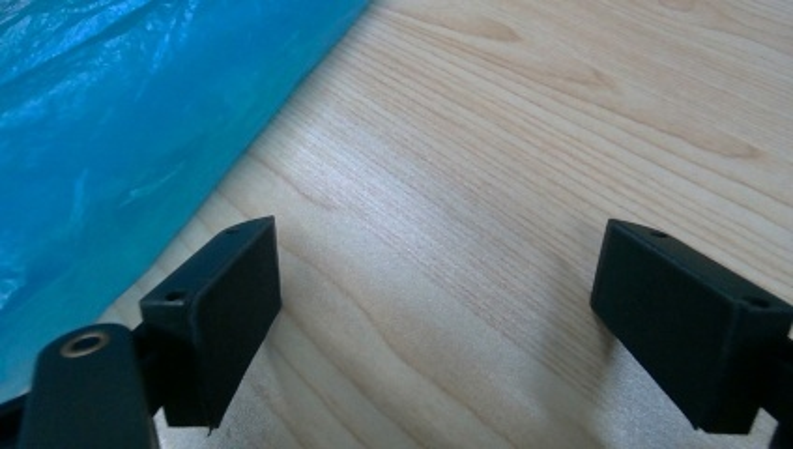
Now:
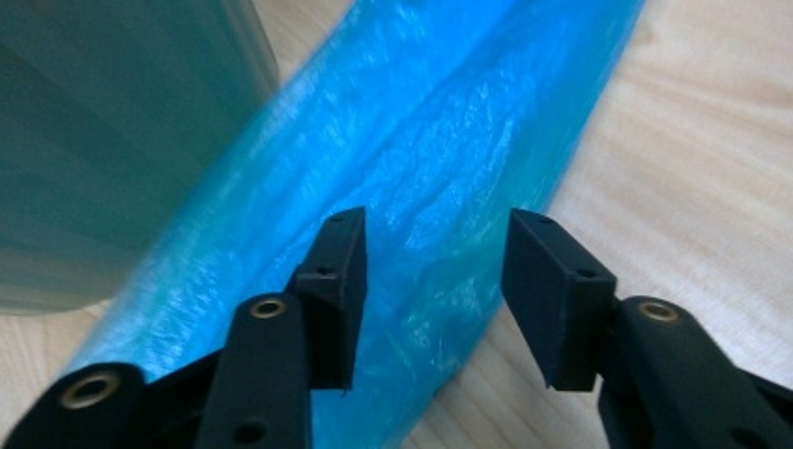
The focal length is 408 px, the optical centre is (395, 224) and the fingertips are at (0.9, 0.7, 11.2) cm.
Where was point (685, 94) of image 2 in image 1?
[425, 29]
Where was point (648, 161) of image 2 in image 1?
[381, 80]
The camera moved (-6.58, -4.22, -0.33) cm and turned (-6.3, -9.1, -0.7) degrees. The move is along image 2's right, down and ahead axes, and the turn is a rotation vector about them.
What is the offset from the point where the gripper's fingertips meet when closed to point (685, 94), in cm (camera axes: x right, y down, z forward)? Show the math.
Match in image 1: (425, 29)
Lens distortion: small
Corrected for the turn = (425, 29) rotated by (6.3, 9.1, 0.7) degrees = (499, -35)
Disparity in x = 499 - 685 = -186 px
Pixels from centre = 499 - 395 = 104 px
Depth = (focal length * move right - pixels from centre * move ahead) / disparity = (408 * (-6.58) - 104 * (-0.33)) / (-186) = (-2684.64 - (-34.32)) / (-186) = -2650.32 / (-186) = 14.2 cm
Right of the camera = (x - centre x) * depth / focal length = (685 - 395) * 14.2 / 408 = 10.1 cm
Down from the camera = (y - centre y) * depth / focal length = (94 - 224) * 14.2 / 408 = -4.5 cm
From the fingertips = (right, down, depth) - fingertips = (10.1, -4.5, 14.2) - (0.9, 0.7, 11.2) = (9.2, -5.2, 3.0) cm
Between the fingers? no
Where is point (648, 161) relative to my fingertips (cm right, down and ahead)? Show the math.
Match in image 1: (381, 80)
Lens distortion: small
Corrected for the turn = (381, 80) rotated by (6.3, 9.1, 0.7) degrees = (449, 26)
Disparity in x = 449 - 648 = -199 px
Pixels from centre = 449 - 395 = 54 px
Depth = (focal length * move right - pixels from centre * move ahead) / disparity = (408 * (-6.58) - 54 * (-0.33)) / (-199) = (-2684.64 - (-17.82)) / (-199) = -2666.82 / (-199) = 13.4 cm
Right of the camera = (x - centre x) * depth / focal length = (648 - 395) * 13.4 / 408 = 8.3 cm
Down from the camera = (y - centre y) * depth / focal length = (161 - 224) * 13.4 / 408 = -2.1 cm
From the fingertips = (right, down, depth) - fingertips = (8.3, -2.1, 13.4) - (0.9, 0.7, 11.2) = (7.4, -2.8, 2.2) cm
Between the fingers? no
